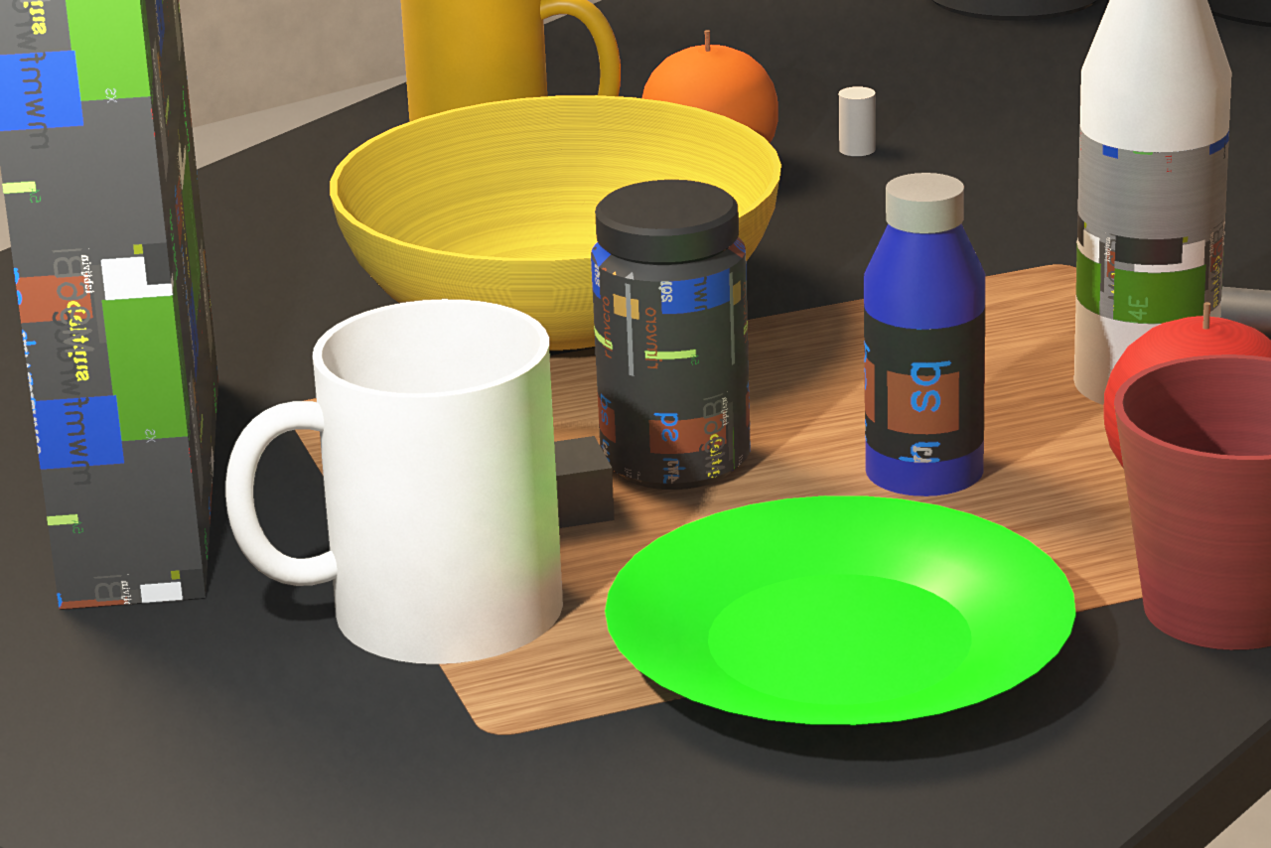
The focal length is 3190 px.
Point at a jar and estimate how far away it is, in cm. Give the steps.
Location: (671, 334)
Opposite edges: (665, 179), (677, 489)
Apparent size = sqrt((677 - 665)**2 + (489 - 179)**2) = 310 px
Actual size ~ 12.3 cm
Distance from the camera = focal length * actual size / apparent size = 3190 * 12.3 / 310 = 126.6 cm
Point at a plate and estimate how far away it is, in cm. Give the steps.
Location: (840, 610)
Opposite edges: (605, 609), (1074, 609)
Apparent size = 1074 - 605 = 469 px
Actual size ~ 16.8 cm
Distance from the camera = focal length * actual size / apparent size = 3190 * 16.8 / 469 = 114.3 cm
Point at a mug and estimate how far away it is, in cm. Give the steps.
Location: (425, 481)
Opposite edges: (381, 308), (400, 660)
Apparent size = sqrt((400 - 381)**2 + (660 - 308)**2) = 353 px
Actual size ~ 13.1 cm
Distance from the camera = focal length * actual size / apparent size = 3190 * 13.1 / 353 = 118.4 cm
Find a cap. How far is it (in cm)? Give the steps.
Location: (857, 121)
Opposite edges: (857, 86), (857, 156)
Apparent size = 156 - 86 = 70 px
Actual size ~ 3.5 cm
Distance from the camera = focal length * actual size / apparent size = 3190 * 3.5 / 70 = 159.5 cm
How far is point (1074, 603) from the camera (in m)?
1.181
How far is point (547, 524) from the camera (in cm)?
116.3
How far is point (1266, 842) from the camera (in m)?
2.579
